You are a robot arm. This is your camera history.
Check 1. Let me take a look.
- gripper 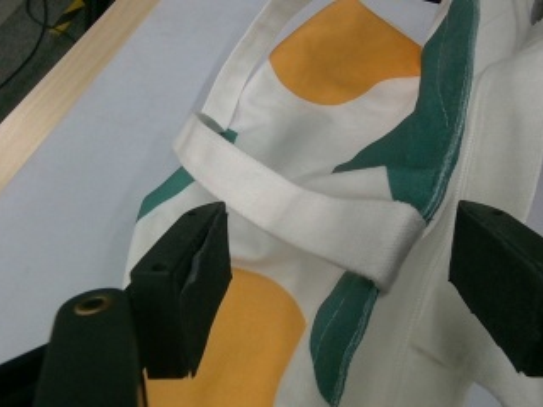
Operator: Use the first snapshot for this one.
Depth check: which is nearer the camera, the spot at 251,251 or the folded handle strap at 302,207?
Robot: From the camera's viewpoint, the closer of the spot at 251,251 and the folded handle strap at 302,207 is the folded handle strap at 302,207.
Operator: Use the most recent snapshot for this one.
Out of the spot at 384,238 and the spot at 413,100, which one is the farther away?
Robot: Seen from the camera, of the spot at 384,238 and the spot at 413,100 the further one is the spot at 413,100.
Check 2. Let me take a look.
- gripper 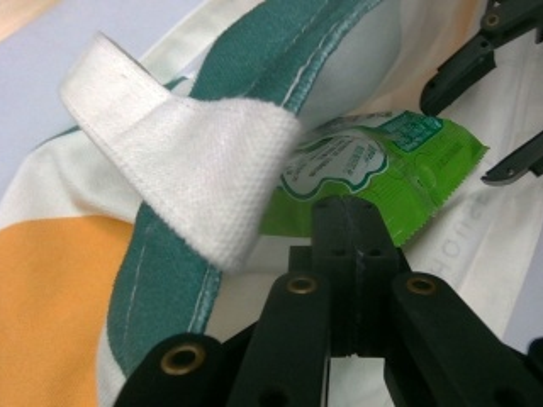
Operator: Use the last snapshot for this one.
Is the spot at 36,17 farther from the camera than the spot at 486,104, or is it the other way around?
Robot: Of the pair the spot at 36,17 and the spot at 486,104, the one farther out is the spot at 36,17.
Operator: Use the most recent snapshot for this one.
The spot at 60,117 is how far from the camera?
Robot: Along the camera's viewing axis, the spot at 60,117 is 10.6 inches out.
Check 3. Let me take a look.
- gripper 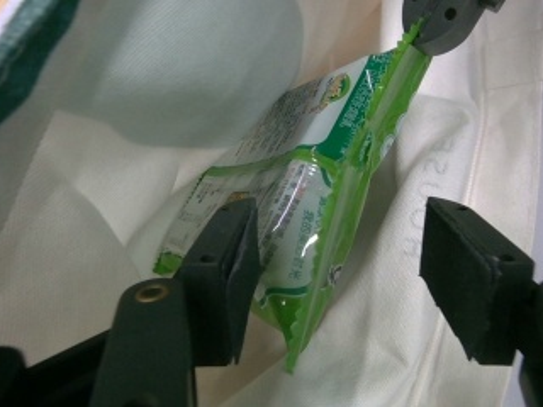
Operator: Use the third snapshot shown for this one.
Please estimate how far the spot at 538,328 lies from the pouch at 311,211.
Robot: The real-world distance between the spot at 538,328 and the pouch at 311,211 is approximately 2.2 inches.
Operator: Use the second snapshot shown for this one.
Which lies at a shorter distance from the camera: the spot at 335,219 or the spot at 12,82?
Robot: The nearer to the camera, of the spot at 335,219 and the spot at 12,82, is the spot at 335,219.
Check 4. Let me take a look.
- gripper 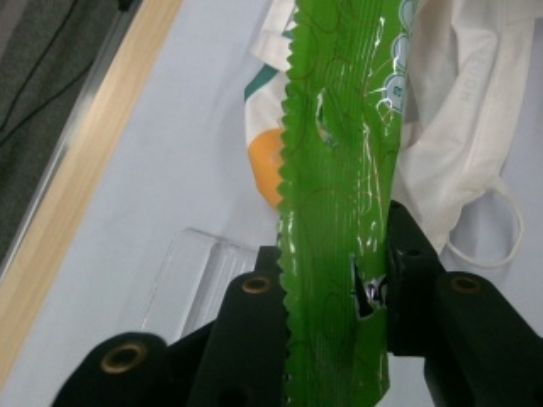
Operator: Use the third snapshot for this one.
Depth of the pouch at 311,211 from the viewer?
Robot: Measured from the camera, the pouch at 311,211 is 3.9 inches away.
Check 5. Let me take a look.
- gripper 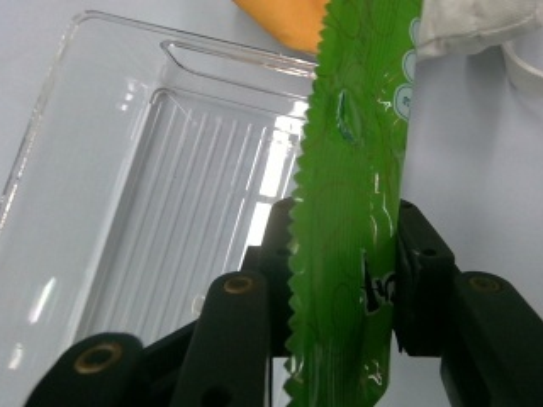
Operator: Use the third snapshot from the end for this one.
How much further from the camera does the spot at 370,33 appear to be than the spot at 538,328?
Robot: Relative to the spot at 538,328, the spot at 370,33 is further back by 6.2 inches.
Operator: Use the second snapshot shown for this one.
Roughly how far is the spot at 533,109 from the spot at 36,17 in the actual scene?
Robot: The actual distance between the spot at 533,109 and the spot at 36,17 is close to 14.7 inches.
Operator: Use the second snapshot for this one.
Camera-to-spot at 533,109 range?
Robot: By my estimate, the spot at 533,109 is 8.3 inches from the camera.
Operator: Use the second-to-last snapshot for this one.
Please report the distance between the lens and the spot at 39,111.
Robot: Relative to the camera, the spot at 39,111 sits at a depth of 52.0 inches.
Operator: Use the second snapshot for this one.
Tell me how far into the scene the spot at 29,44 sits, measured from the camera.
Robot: The depth of the spot at 29,44 is 11.7 inches.
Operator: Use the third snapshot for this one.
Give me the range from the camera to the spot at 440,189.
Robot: The spot at 440,189 is at a depth of 5.6 inches.
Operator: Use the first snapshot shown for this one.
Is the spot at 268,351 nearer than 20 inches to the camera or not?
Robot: Yes.
